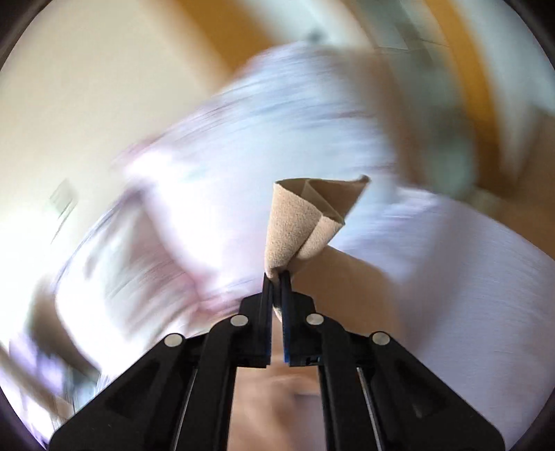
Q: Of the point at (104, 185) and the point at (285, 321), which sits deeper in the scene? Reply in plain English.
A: The point at (104, 185) sits farther back.
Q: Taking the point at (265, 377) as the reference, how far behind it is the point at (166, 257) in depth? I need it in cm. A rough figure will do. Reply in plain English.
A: That's about 15 cm.
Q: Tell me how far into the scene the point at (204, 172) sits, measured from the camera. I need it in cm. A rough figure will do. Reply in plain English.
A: About 33 cm from the camera.
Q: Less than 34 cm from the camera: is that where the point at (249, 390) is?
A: Yes
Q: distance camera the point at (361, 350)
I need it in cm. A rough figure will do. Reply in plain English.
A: 6 cm from the camera.
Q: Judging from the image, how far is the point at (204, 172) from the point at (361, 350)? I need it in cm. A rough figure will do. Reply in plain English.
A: approx 33 cm
